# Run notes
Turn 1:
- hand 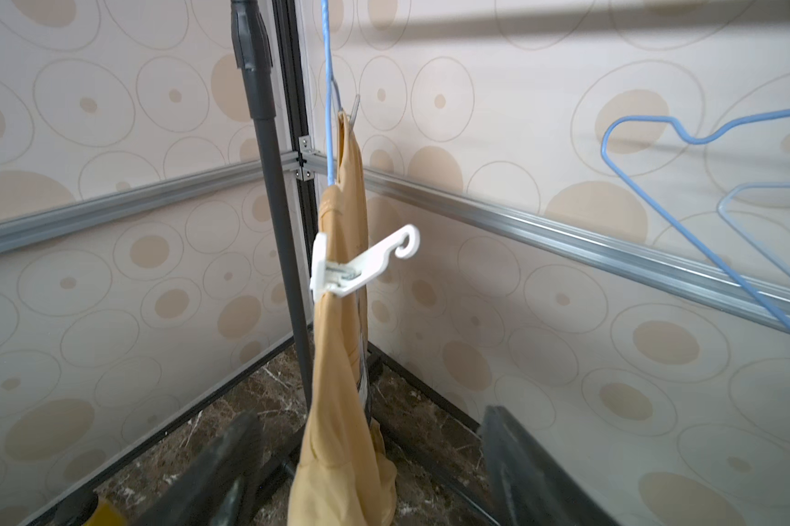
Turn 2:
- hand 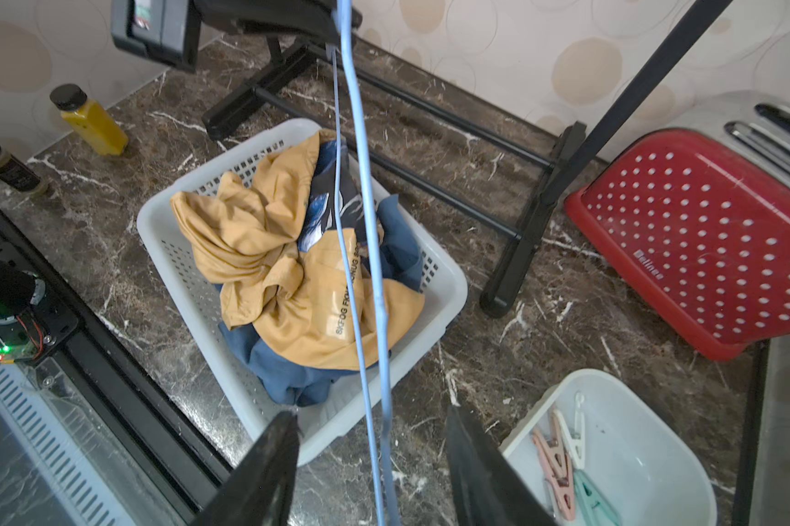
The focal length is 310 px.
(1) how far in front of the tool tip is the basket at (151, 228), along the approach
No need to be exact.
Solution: 0.28m
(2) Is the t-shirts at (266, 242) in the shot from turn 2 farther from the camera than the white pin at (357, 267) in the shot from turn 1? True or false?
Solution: true
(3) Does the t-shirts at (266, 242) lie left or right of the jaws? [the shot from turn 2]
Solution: left
